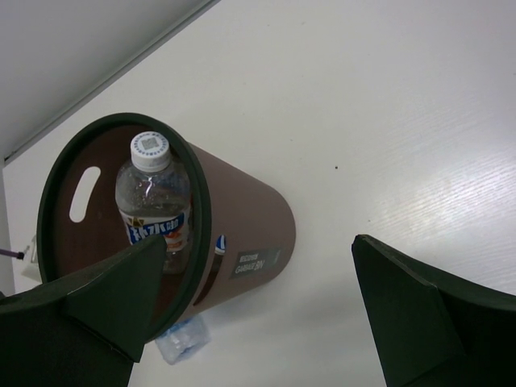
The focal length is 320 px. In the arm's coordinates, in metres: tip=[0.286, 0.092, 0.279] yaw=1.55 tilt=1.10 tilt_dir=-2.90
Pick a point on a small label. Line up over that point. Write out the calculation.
Small label: at (251, 262)
Spot straight below the gripper: (363, 249)
Gap right in the image ≈ -0.088 m
Gap up in the image ≈ -0.013 m
Image right, in the arm's axes = (cos(yaw), sin(yaw)) = (cos(1.55), sin(1.55)) = (0.021, 1.000)
Image up, in the arm's axes = (-sin(yaw), cos(yaw)) = (-1.000, 0.021)
Move = gap right · image right + gap up · image up = -0.088 · (0.021, 1.000) + (-0.013) · (-1.000, 0.021) = (0.011, -0.088) m
Goal = tip + move = (0.286, 0.092) + (0.011, -0.088) = (0.297, 0.004) m
Length of the move = √(0.011² + (-0.088)²) = 0.089 m
Lined up to begin with (within 0.02 m)? 0.089 ≥ 0.02, so no
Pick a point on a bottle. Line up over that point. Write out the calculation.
Bottle: at (153, 183)
Spot straight below the gripper: (363, 249)
Gap right in the image ≈ -0.128 m
Gap up in the image ≈ 0.053 m
Image right, in the arm's axes = (cos(yaw), sin(yaw)) = (cos(1.55), sin(1.55)) = (0.021, 1.000)
Image up, in the arm's axes = (-sin(yaw), cos(yaw)) = (-1.000, 0.021)
Move = gap right · image right + gap up · image up = -0.128 · (0.021, 1.000) + 0.053 · (-1.000, 0.021) = (-0.056, -0.127) m
Goal = tip + move = (0.286, 0.092) + (-0.056, -0.127) = (0.230, -0.035) m
Length of the move = √((-0.056)² + (-0.127)²) = 0.139 m
Lined up to begin with (within 0.02 m)? 0.139 ≥ 0.02, so no
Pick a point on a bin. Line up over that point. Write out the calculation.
Bin: at (237, 207)
Spot straight below the gripper: (363, 249)
Gap right in the image ≈ -0.077 m
Gap up in the image ≈ 0.036 m
Image right, in the arm's axes = (cos(yaw), sin(yaw)) = (cos(1.55), sin(1.55)) = (0.021, 1.000)
Image up, in the arm's axes = (-sin(yaw), cos(yaw)) = (-1.000, 0.021)
Move = gap right · image right + gap up · image up = -0.077 · (0.021, 1.000) + 0.036 · (-1.000, 0.021) = (-0.038, -0.076) m
Goal = tip + move = (0.286, 0.092) + (-0.038, -0.076) = (0.248, 0.016) m
Length of the move = √((-0.038)² + (-0.076)²) = 0.085 m
Lined up to begin with (within 0.02 m)? 0.085 ≥ 0.02, so no
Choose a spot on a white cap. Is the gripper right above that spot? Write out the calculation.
White cap: at (151, 156)
Spot straight below the gripper: (363, 249)
Gap right in the image ≈ -0.114 m
Gap up in the image ≈ 0.071 m
Image right, in the arm's axes = (cos(yaw), sin(yaw)) = (cos(1.55), sin(1.55)) = (0.021, 1.000)
Image up, in the arm's axes = (-sin(yaw), cos(yaw)) = (-1.000, 0.021)
Move = gap right · image right + gap up · image up = -0.114 · (0.021, 1.000) + 0.071 · (-1.000, 0.021) = (-0.073, -0.113) m
Goal = tip + move = (0.286, 0.092) + (-0.073, -0.113) = (0.213, -0.021) m
Length of the move = √((-0.073)² + (-0.113)²) = 0.135 m
Lined up (within 0.02 m)? 0.135 ≥ 0.02, so no
